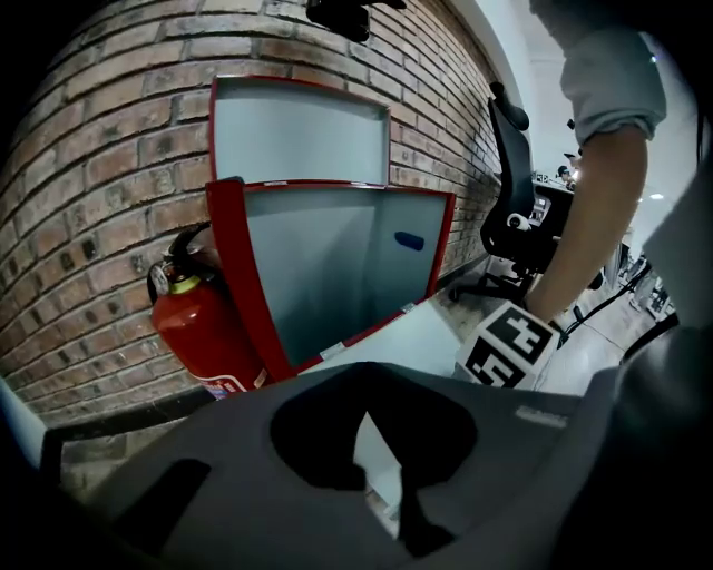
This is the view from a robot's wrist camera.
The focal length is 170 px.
* **lens-to-box near (235, 268) distance:** 107 mm
